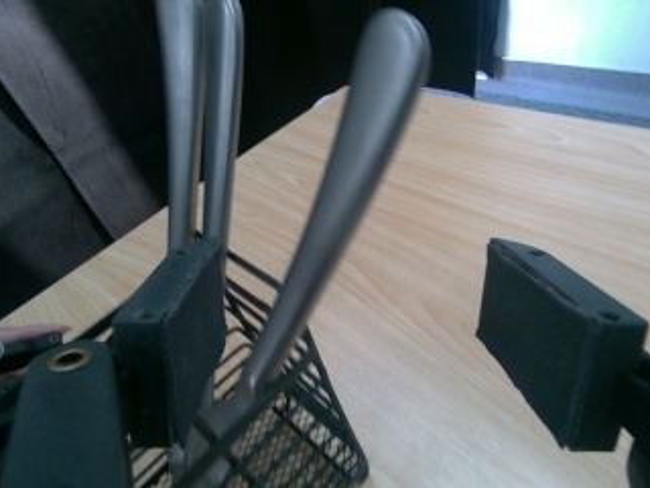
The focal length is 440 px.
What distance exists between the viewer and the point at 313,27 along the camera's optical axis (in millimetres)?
1397

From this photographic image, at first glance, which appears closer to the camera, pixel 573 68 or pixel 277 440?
pixel 277 440

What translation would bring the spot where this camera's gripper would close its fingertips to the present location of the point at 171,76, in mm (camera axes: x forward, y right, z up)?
(38, -59, 66)

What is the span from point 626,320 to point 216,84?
0.402 feet

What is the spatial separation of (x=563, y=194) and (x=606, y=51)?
1.552 m

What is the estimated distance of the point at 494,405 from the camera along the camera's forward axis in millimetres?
244

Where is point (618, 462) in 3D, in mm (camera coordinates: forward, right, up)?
(212, 140, -104)

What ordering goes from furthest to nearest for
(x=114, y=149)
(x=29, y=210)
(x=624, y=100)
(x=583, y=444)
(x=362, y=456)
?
(x=624, y=100) → (x=114, y=149) → (x=29, y=210) → (x=362, y=456) → (x=583, y=444)

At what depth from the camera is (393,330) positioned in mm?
295

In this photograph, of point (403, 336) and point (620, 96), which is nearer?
point (403, 336)

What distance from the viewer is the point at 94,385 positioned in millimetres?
60

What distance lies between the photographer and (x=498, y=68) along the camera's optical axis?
73.11 inches

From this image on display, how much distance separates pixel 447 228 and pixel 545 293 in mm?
281

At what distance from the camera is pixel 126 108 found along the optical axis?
1.094 meters

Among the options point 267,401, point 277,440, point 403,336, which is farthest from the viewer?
point 403,336

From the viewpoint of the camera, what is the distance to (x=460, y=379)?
259 mm

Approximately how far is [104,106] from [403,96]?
1.154 metres

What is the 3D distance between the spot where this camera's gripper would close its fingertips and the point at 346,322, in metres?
0.201

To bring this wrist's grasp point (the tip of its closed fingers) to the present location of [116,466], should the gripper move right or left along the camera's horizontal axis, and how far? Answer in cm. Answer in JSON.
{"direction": "left", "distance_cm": 2.9}

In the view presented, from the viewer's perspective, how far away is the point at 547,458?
0.719 ft

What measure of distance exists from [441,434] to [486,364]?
51mm

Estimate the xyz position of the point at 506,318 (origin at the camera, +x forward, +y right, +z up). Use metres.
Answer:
(0.094, 0.039, -0.016)

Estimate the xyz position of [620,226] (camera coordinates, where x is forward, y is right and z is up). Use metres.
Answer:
(0.318, 0.210, 0.012)

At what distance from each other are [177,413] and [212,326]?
2.2cm

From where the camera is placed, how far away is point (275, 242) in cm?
39.2

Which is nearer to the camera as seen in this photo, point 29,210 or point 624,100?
point 29,210

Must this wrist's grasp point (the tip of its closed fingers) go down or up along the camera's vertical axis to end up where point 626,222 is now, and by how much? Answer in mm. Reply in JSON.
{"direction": "up", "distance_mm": 24}
